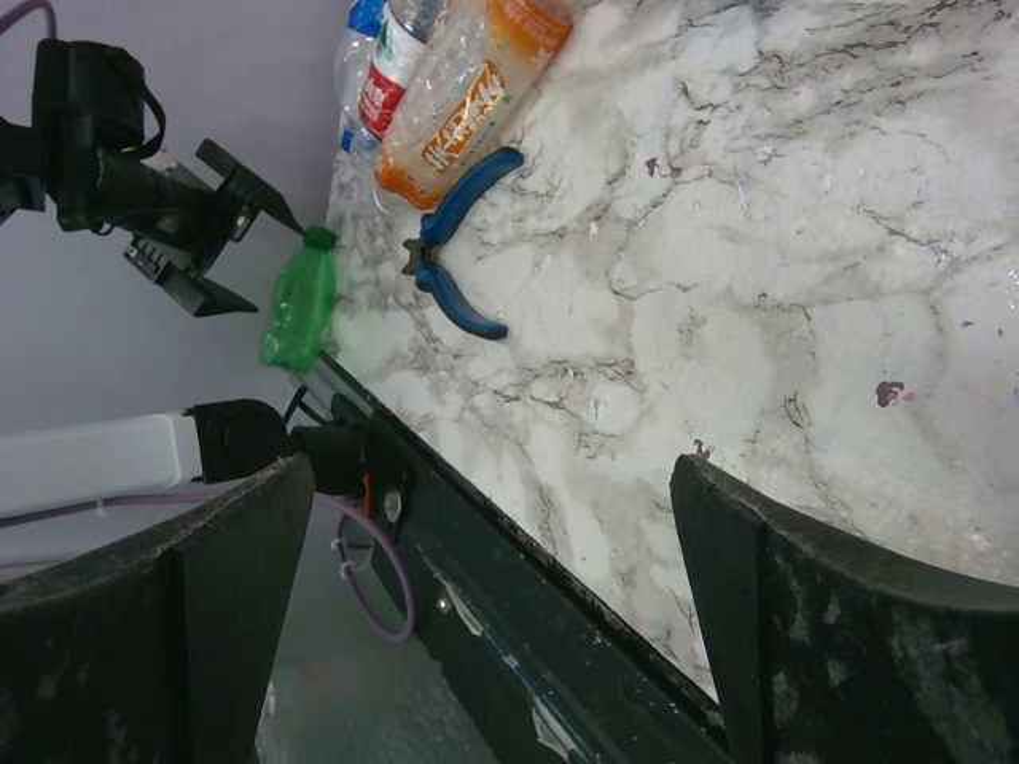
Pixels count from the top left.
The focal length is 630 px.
> Hey, how wide's the green bottle located at (306, 282) (metres)? A rough figure will do.
0.06 m, roughly.
> what depth is the green bottle located at (306, 282) at
(Unit: metres) A rough figure will do.
I'd estimate 0.68 m.
> Whats the length of the green bottle located at (306, 282)
(Unit: metres) A rough figure will do.
Looks like 0.16 m.
